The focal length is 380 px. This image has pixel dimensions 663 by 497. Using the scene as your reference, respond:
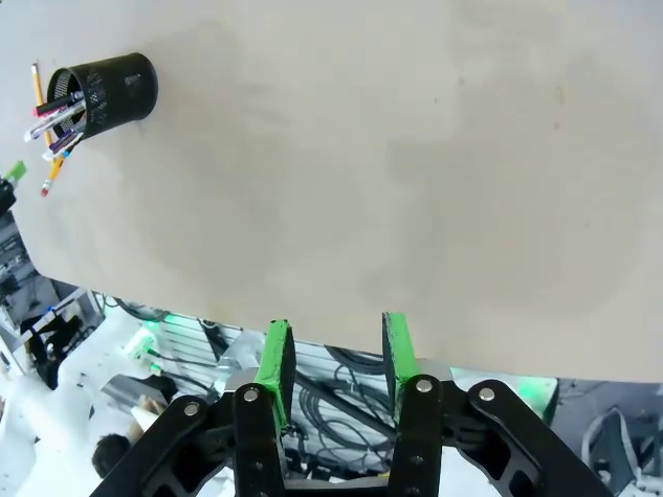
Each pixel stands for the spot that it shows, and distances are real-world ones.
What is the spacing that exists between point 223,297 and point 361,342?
0.603 feet

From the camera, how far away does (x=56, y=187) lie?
1.671ft

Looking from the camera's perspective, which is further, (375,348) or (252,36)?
(375,348)

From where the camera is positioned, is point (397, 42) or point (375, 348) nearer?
point (397, 42)

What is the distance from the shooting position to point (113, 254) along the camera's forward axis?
1.714 ft

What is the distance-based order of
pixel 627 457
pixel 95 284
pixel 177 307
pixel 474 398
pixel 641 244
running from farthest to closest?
pixel 627 457
pixel 95 284
pixel 177 307
pixel 641 244
pixel 474 398

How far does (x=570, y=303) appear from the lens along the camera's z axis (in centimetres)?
31.0

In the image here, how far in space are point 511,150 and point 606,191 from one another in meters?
0.092

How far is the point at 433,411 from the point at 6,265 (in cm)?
267.2

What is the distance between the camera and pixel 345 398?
27.23 inches

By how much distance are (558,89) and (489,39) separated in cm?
6.5

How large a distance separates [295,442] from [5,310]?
98.90 inches

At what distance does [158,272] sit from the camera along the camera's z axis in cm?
49.6

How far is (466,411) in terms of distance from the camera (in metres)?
0.097

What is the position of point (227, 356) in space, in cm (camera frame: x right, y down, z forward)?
(-18.1, 18.7, 62.7)

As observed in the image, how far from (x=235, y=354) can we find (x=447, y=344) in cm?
39.4

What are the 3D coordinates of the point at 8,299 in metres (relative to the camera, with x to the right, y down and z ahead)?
(-2.364, 0.359, 2.035)

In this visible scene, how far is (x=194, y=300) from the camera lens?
1.622 feet

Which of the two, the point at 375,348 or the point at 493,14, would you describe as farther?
the point at 375,348

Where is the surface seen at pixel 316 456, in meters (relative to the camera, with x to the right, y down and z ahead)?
(-0.036, 0.510, 0.834)

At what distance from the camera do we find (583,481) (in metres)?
0.066

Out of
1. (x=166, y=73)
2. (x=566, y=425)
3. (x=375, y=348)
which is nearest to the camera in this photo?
(x=166, y=73)

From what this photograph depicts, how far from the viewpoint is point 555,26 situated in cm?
21.1
